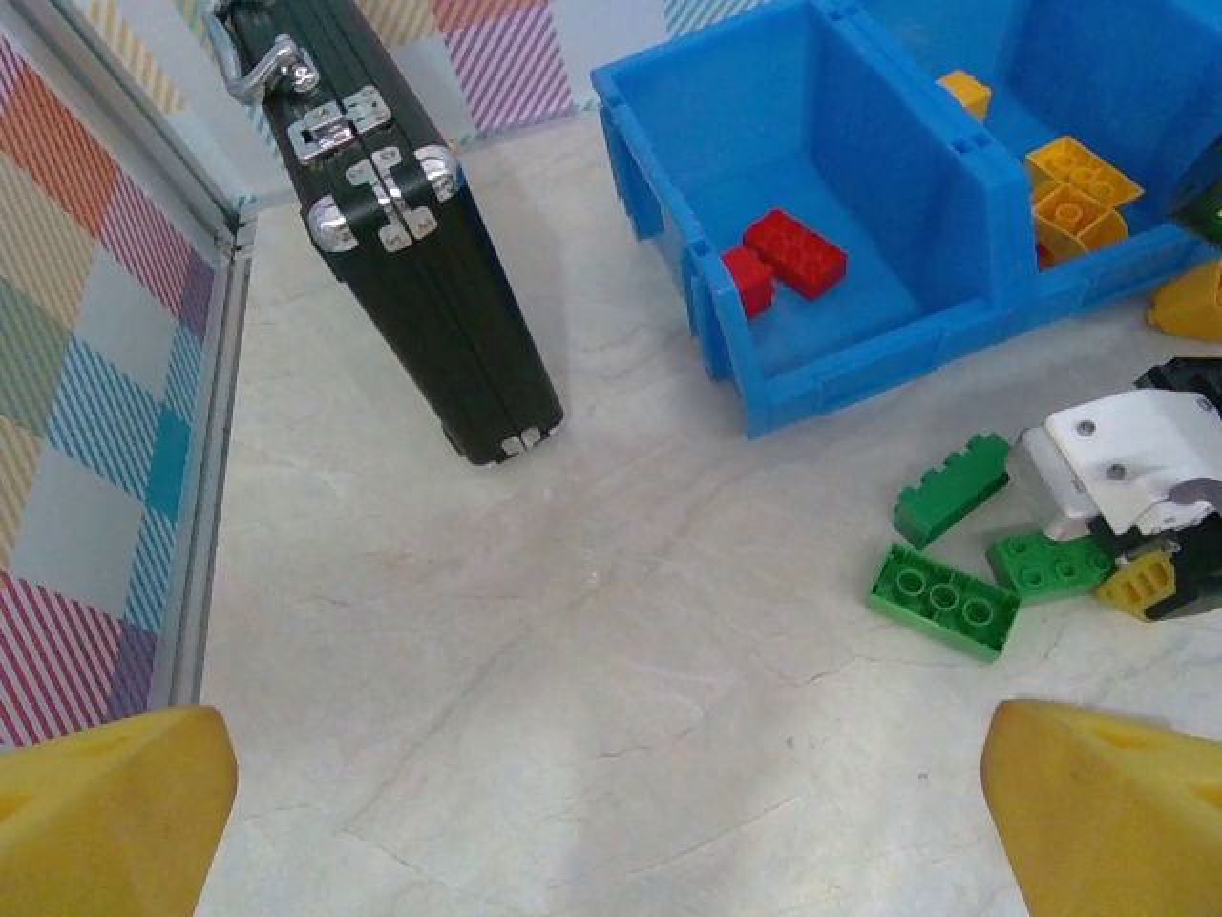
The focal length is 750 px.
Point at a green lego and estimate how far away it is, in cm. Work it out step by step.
Pixel: (951, 606)
Edge pixels: (930, 634), (958, 571)
Span in the image = √((958 - 930)² + (634 - 571)²) = 69 px
True span ≈ 3.5 cm
Depth = focal length × true span / span in the image = 750 × 3.5 / 69 = 38.0 cm
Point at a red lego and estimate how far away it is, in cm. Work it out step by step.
Pixel: (804, 258)
Edge pixels: (753, 225), (835, 282)
Span in the image = √((835 - 753)² + (282 - 225)²) = 100 px
True span ≈ 6.6 cm
Depth = focal length × true span / span in the image = 750 × 6.6 / 100 = 49.5 cm
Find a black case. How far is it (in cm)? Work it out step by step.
Pixel: (392, 218)
Edge pixels: (319, 249), (466, 186)
Span in the image = √((466 - 319)² + (249 - 186)²) = 160 px
True span ≈ 6.3 cm
Depth = focal length × true span / span in the image = 750 × 6.3 / 160 = 29.5 cm
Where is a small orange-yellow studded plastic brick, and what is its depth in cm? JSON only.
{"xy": [1062, 161], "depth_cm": 47.5}
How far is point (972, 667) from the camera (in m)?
0.362
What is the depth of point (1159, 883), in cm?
6.6
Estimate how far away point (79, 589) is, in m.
0.451
